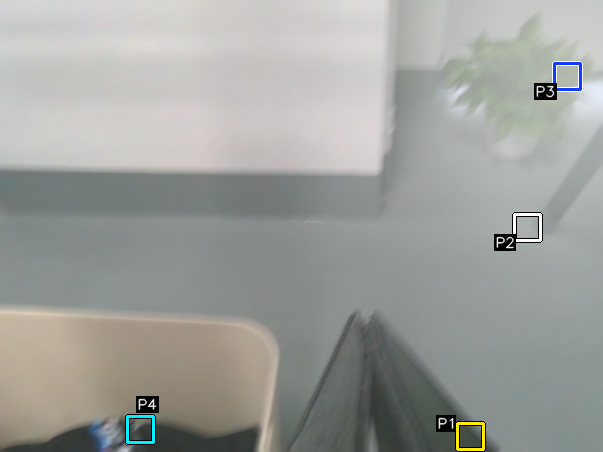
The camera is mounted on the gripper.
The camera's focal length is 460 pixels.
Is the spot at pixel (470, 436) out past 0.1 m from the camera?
No.
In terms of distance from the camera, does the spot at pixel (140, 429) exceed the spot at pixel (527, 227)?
No.
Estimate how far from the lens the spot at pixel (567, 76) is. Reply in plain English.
1.148 m from the camera.
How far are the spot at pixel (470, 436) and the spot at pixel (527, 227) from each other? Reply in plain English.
1.025 m or so.
